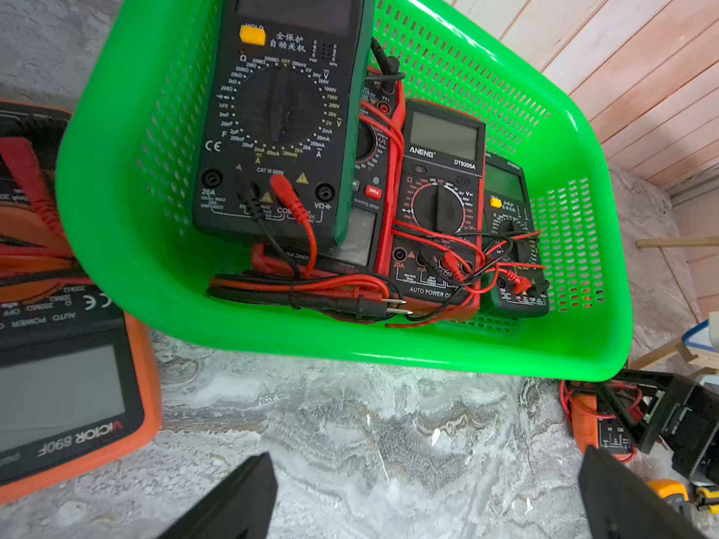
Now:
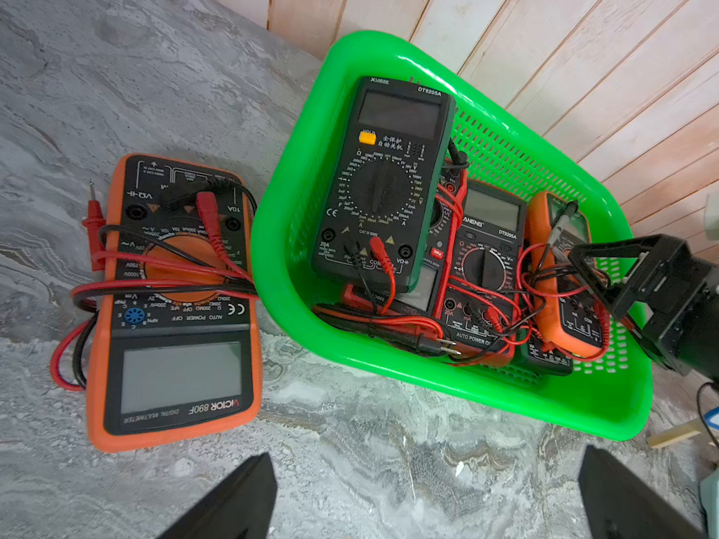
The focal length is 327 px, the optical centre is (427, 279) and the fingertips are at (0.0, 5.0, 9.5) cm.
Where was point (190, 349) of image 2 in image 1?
[31, 366]
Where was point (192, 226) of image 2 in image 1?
[1, 191]
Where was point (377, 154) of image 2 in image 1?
[271, 59]
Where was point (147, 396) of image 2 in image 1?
out of view
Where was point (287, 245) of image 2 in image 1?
[142, 200]
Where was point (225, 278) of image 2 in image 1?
[69, 260]
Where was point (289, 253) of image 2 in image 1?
[151, 211]
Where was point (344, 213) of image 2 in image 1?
[232, 145]
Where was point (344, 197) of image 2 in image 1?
[229, 122]
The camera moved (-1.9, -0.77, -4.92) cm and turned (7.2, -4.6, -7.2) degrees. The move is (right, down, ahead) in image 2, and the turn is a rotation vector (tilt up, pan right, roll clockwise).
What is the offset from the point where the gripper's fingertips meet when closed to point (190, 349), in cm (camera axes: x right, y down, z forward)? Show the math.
Match in image 1: (31, 366)
Lens distortion: small
With the camera's turn undone = (31, 366) rotated by (-7.2, 4.6, 7.2) degrees = (70, 355)
Shift in x = 70 - 190 = -120 px
Pixels from centre = 70 - 427 = -357 px
Depth = (focal length × move right - pixels from centre × move ahead) / shift = (327 × (-1.9) - (-357) × (-4.92)) / (-120) = (-621.3 - 1756.44) / (-120) = -2377.74 / (-120) = 19.8 cm
Right of the camera ≈ -14.3 cm
Down from the camera ≈ 4.0 cm
From the fingertips = (right, down, depth) - fingertips = (-14.3, 4.0, 19.8) - (0.0, 5.0, 9.5) = (-14.3, -1.0, 10.3) cm
Between the fingers? no
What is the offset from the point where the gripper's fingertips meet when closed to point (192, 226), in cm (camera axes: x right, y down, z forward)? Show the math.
Match in image 1: (1, 191)
Lens distortion: small
With the camera's turn undone = (1, 191) rotated by (-7.2, 4.6, 7.2) degrees = (87, 195)
Shift in x = 87 - 192 = -105 px
Pixels from centre = 87 - 427 = -340 px
Depth = (focal length × move right - pixels from centre × move ahead) / shift = (327 × (-1.9) - (-340) × (-4.92)) / (-105) = (-621.3 - 1672.8) / (-105) = -2294.1 / (-105) = 21.8 cm
Right of the camera ≈ -15.7 cm
Down from the camera ≈ -3.3 cm
From the fingertips = (right, down, depth) - fingertips = (-15.7, -3.3, 21.8) - (0.0, 5.0, 9.5) = (-15.7, -8.3, 12.3) cm
Between the fingers? no
